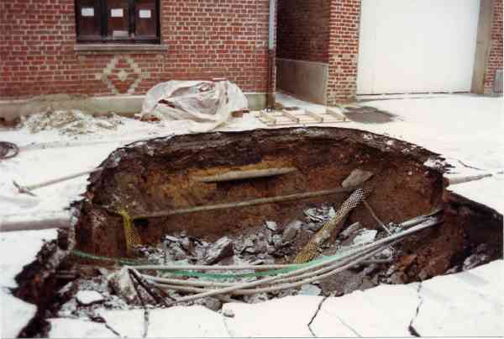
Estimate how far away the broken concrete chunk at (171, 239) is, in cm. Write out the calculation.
Edge pixels: (164, 236), (179, 240)
Real span ≈ 21.4 cm
Span in the image = √((179 − 164)² + (240 − 236)²) = 16 px
Focal length ≈ 500 px
Distance = focal length × real span ÷ span in the image = 500 × 21.4 ÷ 16 = 668.8 cm
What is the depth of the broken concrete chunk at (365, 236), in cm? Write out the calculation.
Edge pixels: (353, 238), (377, 232)
Real span ≈ 34.6 cm
Span in the image = √((377 − 353)² + (238 − 232)²) = 25 px
Distance = focal length × real span ÷ span in the image = 500 × 34.6 ÷ 25 = 692.0 cm
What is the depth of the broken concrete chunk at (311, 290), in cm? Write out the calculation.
Edge pixels: (299, 289), (321, 290)
Real span ≈ 26.3 cm
Span in the image = √((321 − 299)² + (290 − 289)²) = 22 px
Distance = focal length × real span ÷ span in the image = 500 × 26.3 ÷ 22 = 597.7 cm
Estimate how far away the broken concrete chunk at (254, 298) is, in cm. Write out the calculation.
Edge pixels: (244, 300), (267, 296)
Real span ≈ 26.8 cm
Span in the image = √((267 − 244)² + (300 − 296)²) = 23 px
Distance = focal length × real span ÷ span in the image = 500 × 26.8 ÷ 23 = 582.6 cm
